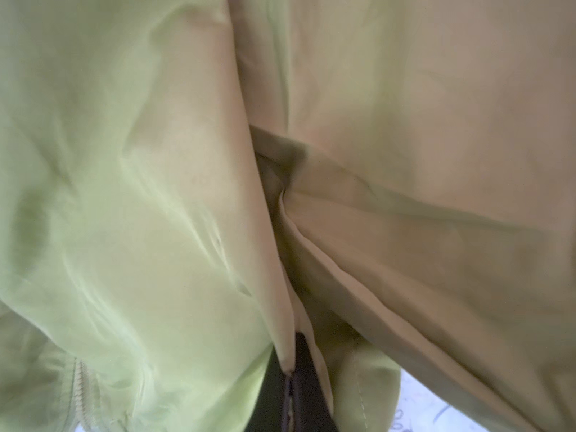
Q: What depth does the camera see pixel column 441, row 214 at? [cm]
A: The camera is 9.2 cm from pixel column 441, row 214.
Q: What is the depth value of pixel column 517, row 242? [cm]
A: 8.6 cm from the camera.
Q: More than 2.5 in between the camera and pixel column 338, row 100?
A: Yes
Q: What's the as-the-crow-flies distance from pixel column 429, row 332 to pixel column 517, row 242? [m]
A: It comes to 0.046 m.
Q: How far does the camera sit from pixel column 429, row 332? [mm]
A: 101 mm or so.
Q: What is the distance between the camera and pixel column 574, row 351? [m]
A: Pixel column 574, row 351 sits about 0.089 m away.
